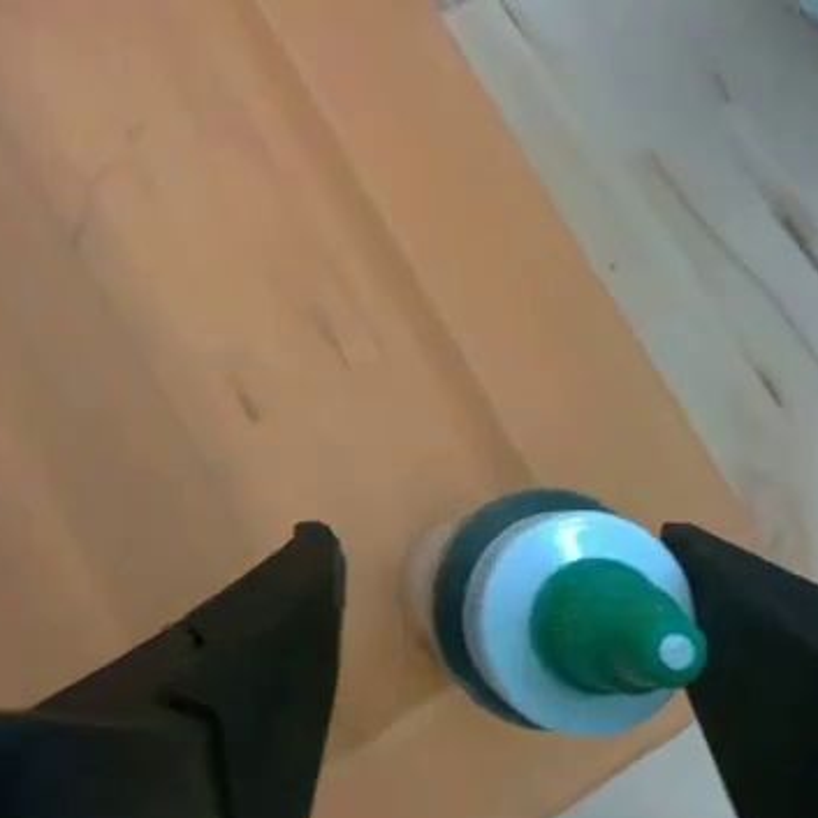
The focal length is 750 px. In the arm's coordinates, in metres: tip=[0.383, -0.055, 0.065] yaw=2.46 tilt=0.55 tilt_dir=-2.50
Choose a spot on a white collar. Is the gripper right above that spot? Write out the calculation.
White collar: pixel (504, 622)
Where the gripper would land: (504, 550)
Error right in the image ~ -0.005 m
Error up in the image ~ -0.008 m
Image right, in the arm's axes = (cos(yaw), sin(yaw)) = (cos(2.46), sin(2.46)) = (-0.777, 0.630)
Image up, in the arm's axes = (-sin(yaw), cos(yaw)) = (-0.630, -0.777)
Move = error right * image right + error up * image up = -0.005 * (-0.777, 0.630) + (-0.008) * (-0.630, -0.777) = (0.009, 0.003) m
New position = tip + move = (0.383, -0.055) + (0.009, 0.003) = (0.392, -0.052) m
Length of the move = sqrt(0.009**2 + 0.003**2) = 0.009 m
Lined up (within 0.02 m)? 0.009 < 0.02, so yes
